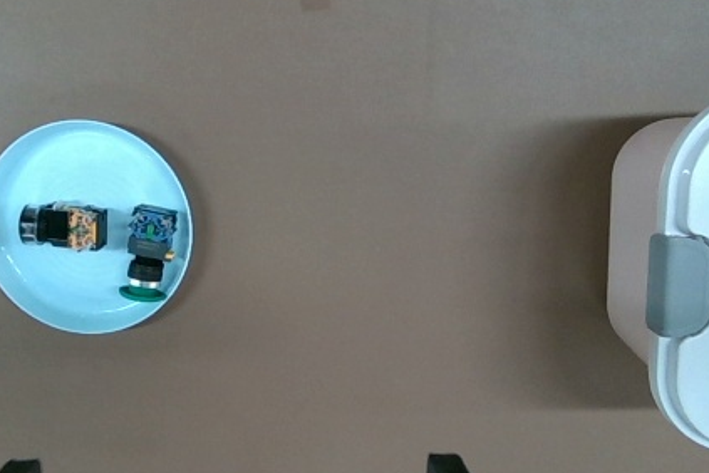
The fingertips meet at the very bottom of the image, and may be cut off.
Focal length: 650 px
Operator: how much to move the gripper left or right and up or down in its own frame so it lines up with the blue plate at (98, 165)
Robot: 14.5 centimeters to the left, 7.8 centimeters up
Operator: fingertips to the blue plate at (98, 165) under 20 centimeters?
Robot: No
